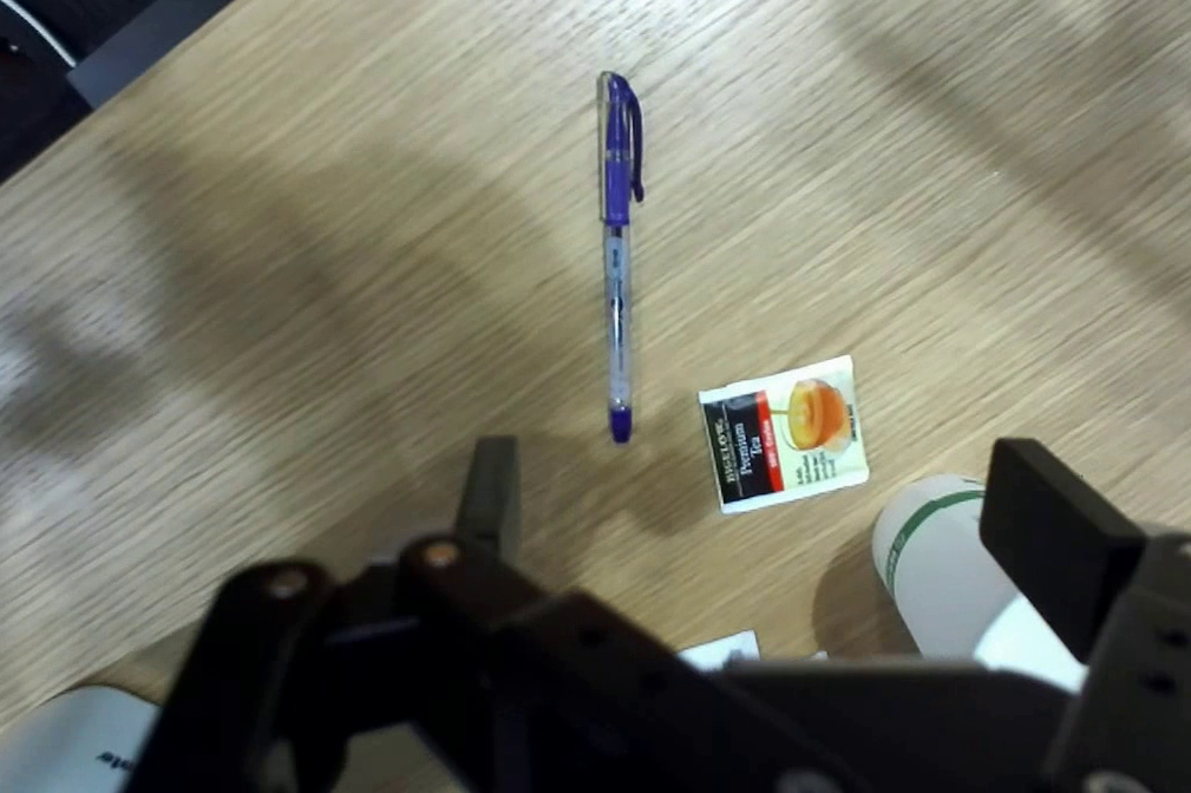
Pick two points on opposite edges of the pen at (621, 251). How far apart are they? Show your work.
Physical size ≈ 14.0 cm
Edges: (619, 74), (625, 441)
Apparent size = √((625 - 619)² + (441 - 74)²) = 367 px
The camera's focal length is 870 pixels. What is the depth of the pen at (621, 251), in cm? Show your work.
Depth = focal length · physical size / apparent size = 870 · 14.0 / 367 = 33.2 cm
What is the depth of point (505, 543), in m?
0.130
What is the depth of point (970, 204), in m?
0.342
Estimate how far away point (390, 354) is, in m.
0.338
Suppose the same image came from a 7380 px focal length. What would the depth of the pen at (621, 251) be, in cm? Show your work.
Depth = focal length · physical size / apparent size = 7380 · 14.0 / 367 = 281.5 cm
